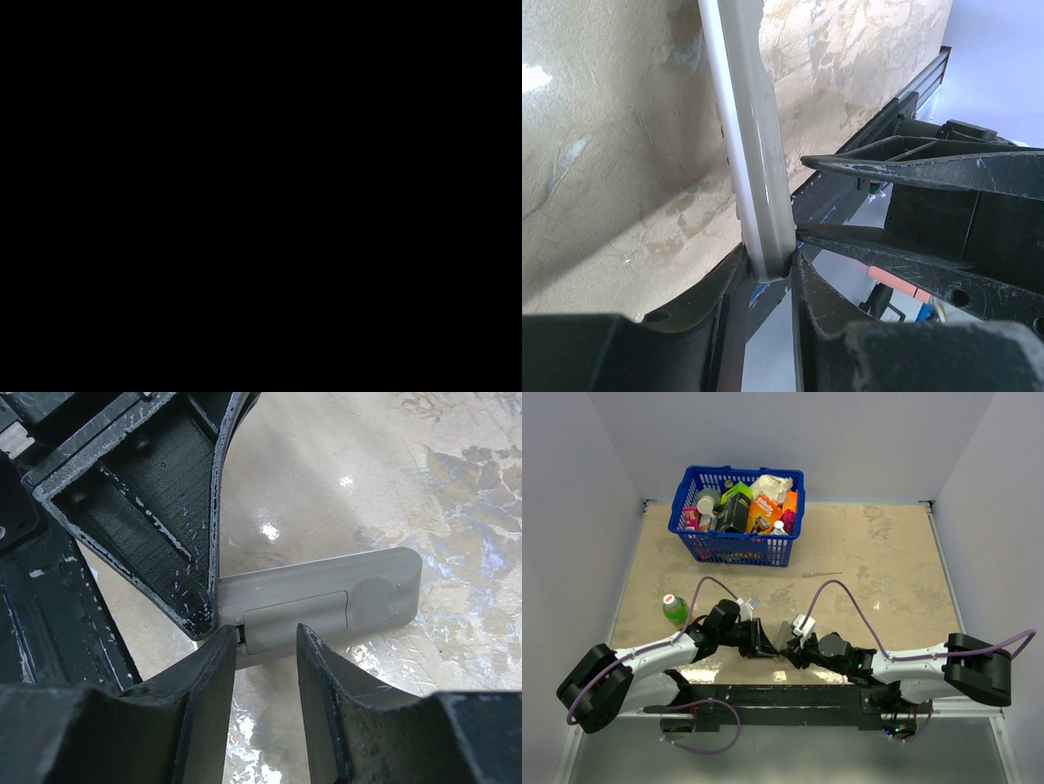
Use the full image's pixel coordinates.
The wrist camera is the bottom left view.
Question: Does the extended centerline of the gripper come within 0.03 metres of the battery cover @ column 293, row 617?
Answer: Yes

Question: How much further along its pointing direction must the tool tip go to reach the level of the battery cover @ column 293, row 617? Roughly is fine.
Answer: ~1 centimetre

